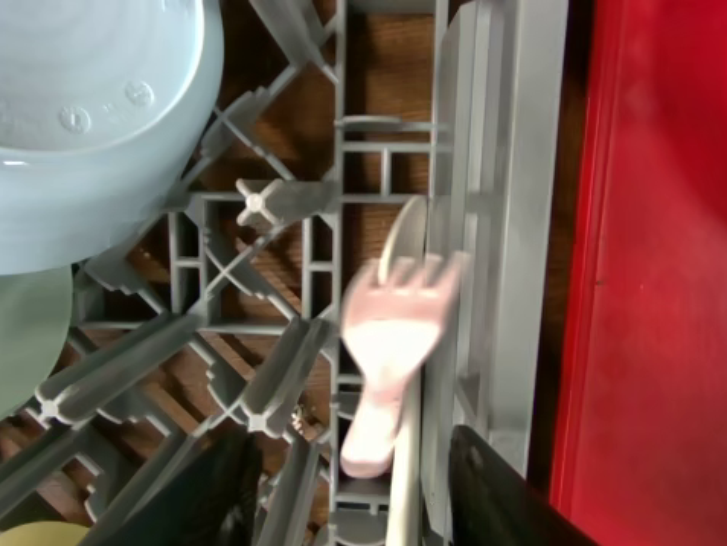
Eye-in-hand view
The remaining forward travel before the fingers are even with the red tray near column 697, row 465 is 8.2 cm.
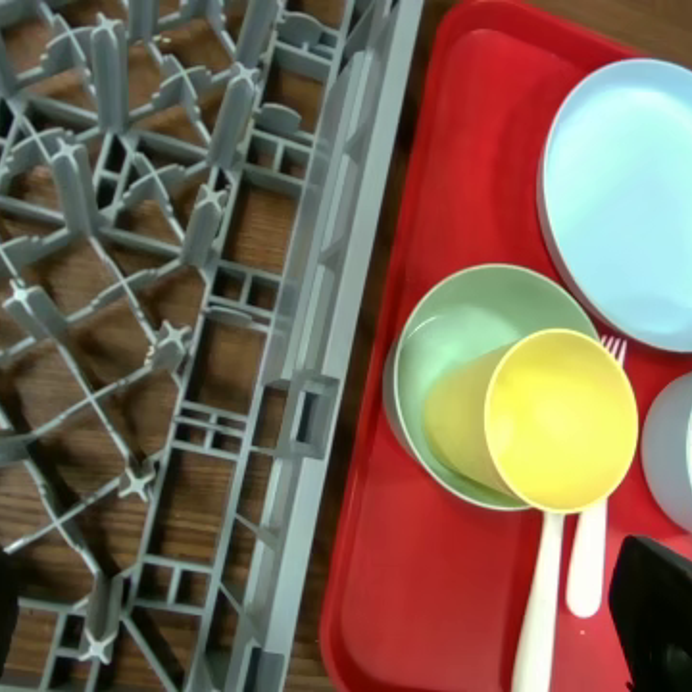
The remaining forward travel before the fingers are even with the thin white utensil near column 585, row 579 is 18.4 cm.
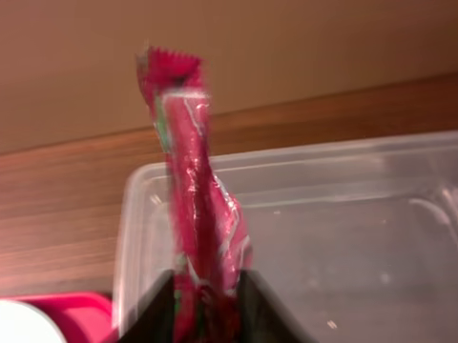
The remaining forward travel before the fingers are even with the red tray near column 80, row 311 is 14.8 cm.
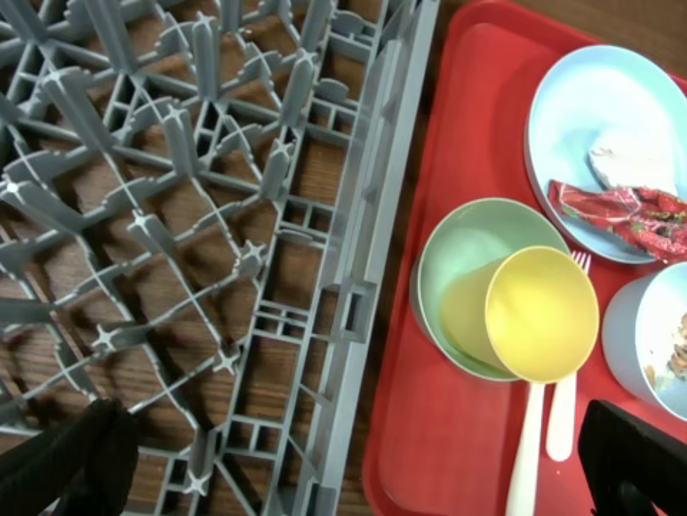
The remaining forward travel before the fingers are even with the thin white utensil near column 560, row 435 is 18.3 cm.
